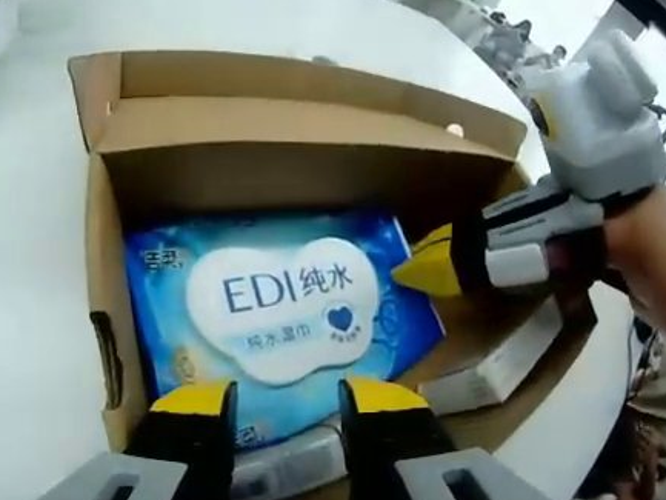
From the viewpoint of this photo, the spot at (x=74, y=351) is 5in away.
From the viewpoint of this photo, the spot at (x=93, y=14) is 10in away.
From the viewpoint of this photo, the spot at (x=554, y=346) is 8in away.
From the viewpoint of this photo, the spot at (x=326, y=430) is 6in away.
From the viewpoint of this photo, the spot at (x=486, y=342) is 7in away.
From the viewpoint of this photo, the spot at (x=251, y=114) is 7in away.
